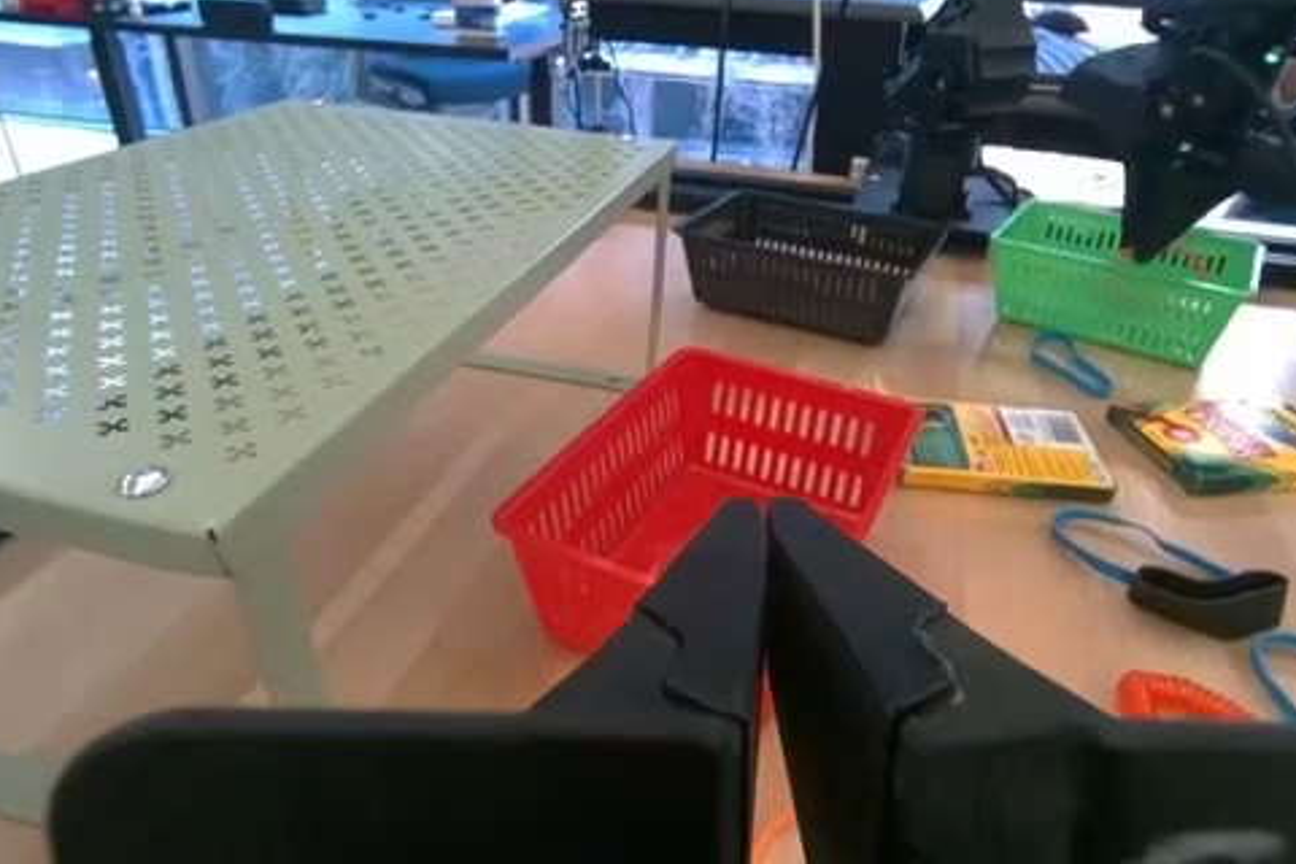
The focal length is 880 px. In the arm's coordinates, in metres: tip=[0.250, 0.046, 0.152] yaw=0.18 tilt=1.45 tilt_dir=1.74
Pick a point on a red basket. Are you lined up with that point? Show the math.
Red basket: at (708, 471)
Spot straight below the gripper: below the picture
Gap right in the picture ≈ 0.014 m
Gap up in the picture ≈ 0.260 m
Picture right, in the arm's axes = (cos(yaw), sin(yaw)) = (cos(0.18), sin(0.18)) = (0.984, 0.179)
Picture up, in the arm's axes = (-sin(yaw), cos(yaw)) = (-0.179, 0.984)
Move = gap right * picture right + gap up * picture up = 0.014 * (0.984, 0.179) + 0.260 * (-0.179, 0.984) = (-0.033, 0.258) m
Goal = tip + move = (0.250, 0.046) + (-0.033, 0.258) = (0.217, 0.304) m
Distance to move = sqrt((-0.033)^2 + 0.258^2) = 0.260 m
Lined up (within 0.02 m)? 0.260 >= 0.02, so no
